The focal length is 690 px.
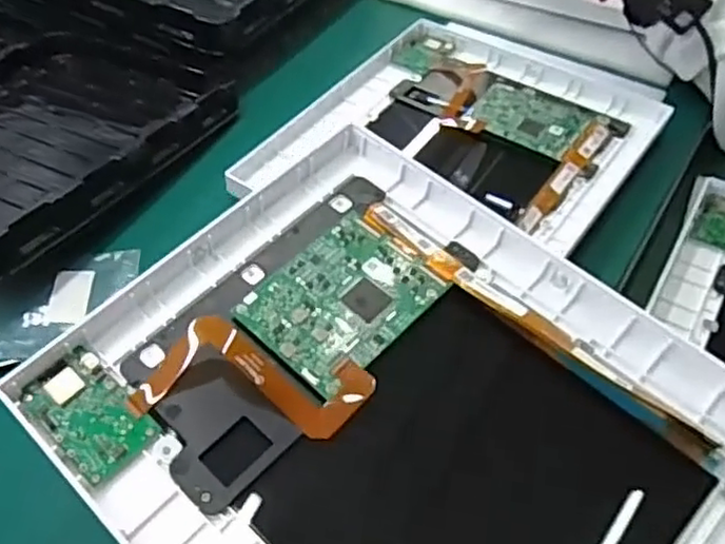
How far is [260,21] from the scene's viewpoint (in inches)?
25.88

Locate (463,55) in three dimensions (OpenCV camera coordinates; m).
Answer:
(0.090, -0.210, 0.708)

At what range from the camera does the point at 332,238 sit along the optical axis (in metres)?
0.378

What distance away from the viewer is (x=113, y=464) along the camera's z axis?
300 mm

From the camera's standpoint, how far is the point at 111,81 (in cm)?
65.9

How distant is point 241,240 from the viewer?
1.267ft

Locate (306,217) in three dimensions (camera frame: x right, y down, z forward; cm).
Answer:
(-3.6, -3.0, 39.4)

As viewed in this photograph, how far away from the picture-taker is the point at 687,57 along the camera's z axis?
0.680m

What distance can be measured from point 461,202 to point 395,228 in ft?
0.134

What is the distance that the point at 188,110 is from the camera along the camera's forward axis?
59.0 centimetres

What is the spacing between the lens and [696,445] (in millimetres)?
344

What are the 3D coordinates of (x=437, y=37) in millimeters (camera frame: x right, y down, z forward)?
(67, -235, 726)

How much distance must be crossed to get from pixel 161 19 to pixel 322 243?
38.3 centimetres

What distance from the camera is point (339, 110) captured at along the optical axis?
649 millimetres
